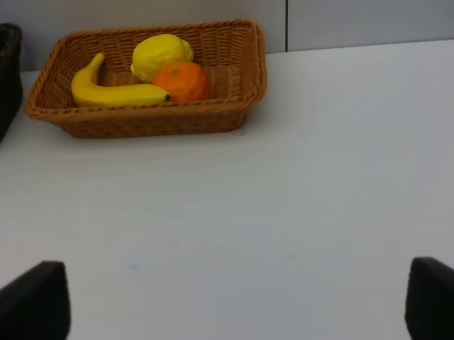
Question: Roughly how long would you say the orange-tan basket at pixel 157,120 is in inches?
Answer: 11.8 inches

